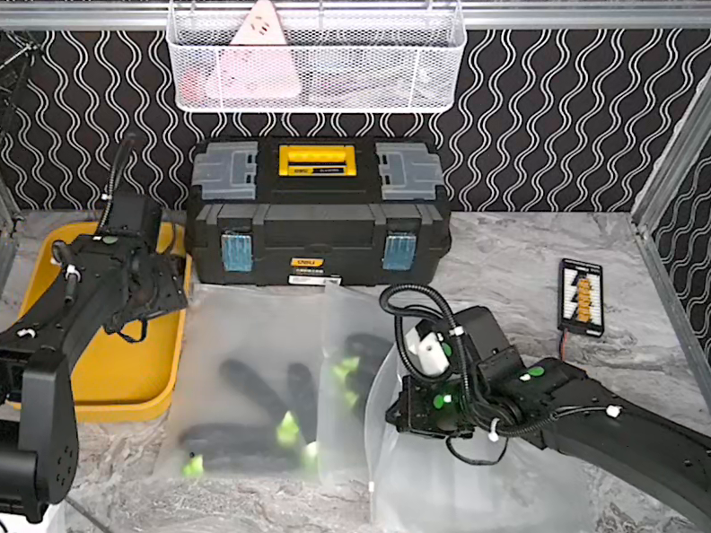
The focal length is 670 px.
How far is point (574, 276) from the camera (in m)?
1.119
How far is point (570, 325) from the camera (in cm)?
106.7
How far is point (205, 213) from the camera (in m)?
0.999
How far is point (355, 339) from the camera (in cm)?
102.1
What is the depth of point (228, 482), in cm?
91.3
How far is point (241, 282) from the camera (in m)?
1.102
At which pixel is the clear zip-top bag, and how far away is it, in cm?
(244, 405), 97.5 cm
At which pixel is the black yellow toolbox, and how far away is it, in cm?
(294, 214), 99.9 cm
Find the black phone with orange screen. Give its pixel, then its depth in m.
(579, 283), 1.109 m
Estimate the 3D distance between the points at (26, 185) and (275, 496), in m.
0.736
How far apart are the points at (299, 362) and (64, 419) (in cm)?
49.8
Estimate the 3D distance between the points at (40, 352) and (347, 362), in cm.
54.2
